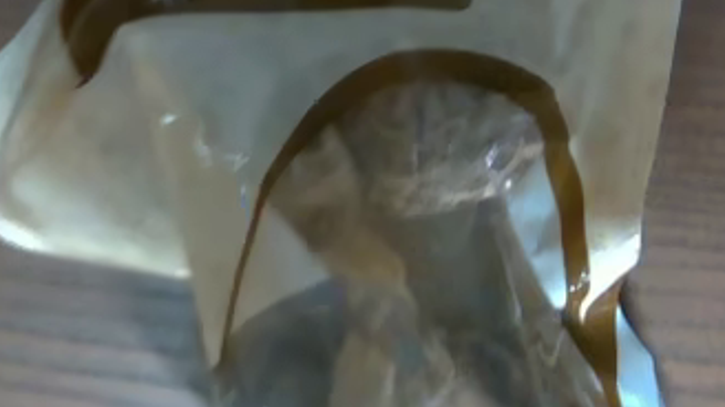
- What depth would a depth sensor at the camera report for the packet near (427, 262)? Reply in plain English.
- The depth is 11.5 cm.
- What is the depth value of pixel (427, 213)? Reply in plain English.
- It's 11.6 cm away.
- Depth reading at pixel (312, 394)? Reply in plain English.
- Approximately 10.1 cm.
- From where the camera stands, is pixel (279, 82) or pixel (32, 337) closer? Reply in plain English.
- Going with pixel (279, 82).
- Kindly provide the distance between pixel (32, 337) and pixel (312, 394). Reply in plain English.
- My estimate is 9.6 cm.
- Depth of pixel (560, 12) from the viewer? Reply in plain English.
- Depth: 13.0 cm.
